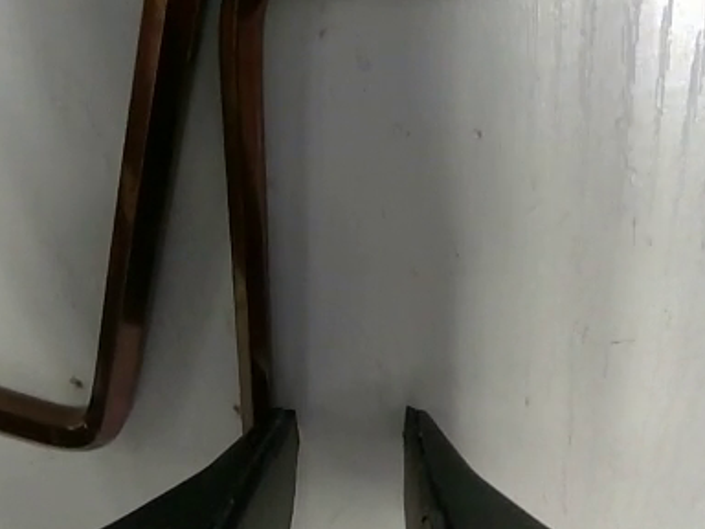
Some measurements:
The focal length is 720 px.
Is the surface at (252, 254) at less than 6 centimetres from the camera?
[A] No
[B] Yes
[A] No
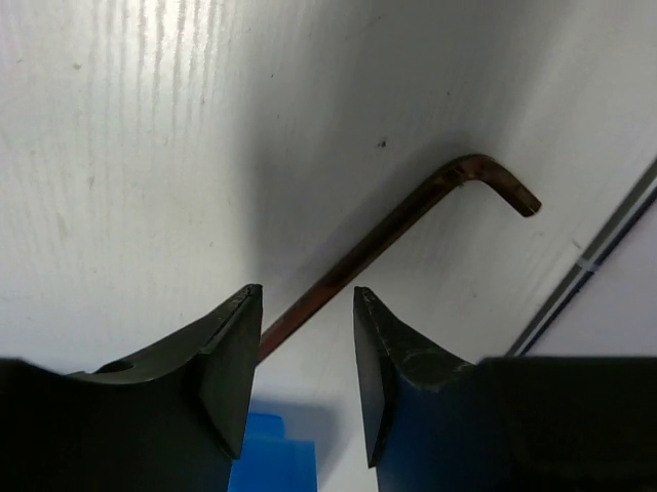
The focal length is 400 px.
Is the surface at (649, 260) at less than 10 centimetres from the camera?
[A] Yes
[B] No
[B] No
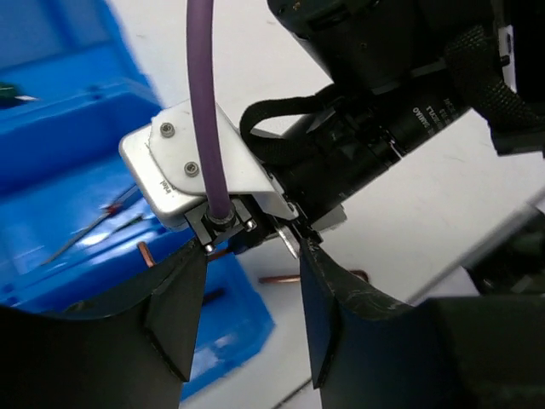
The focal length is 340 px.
Is the surface at (489, 15) at less than 22 centimetres from the camera?
[A] No
[B] Yes
[B] Yes
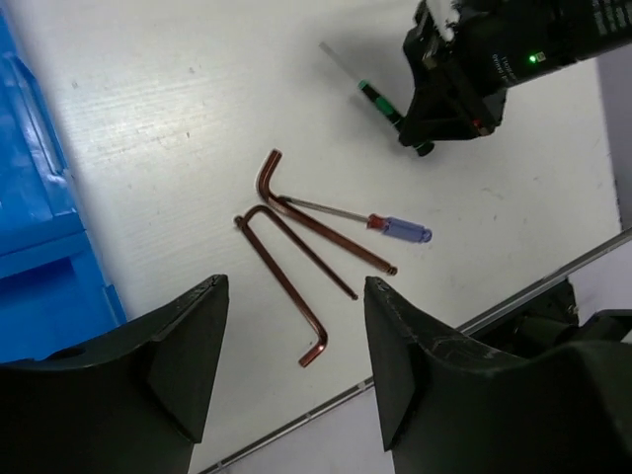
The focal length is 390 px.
Is the surface at (145, 212) at less than 50 centimetres from the camera?
[A] Yes
[B] No
[A] Yes
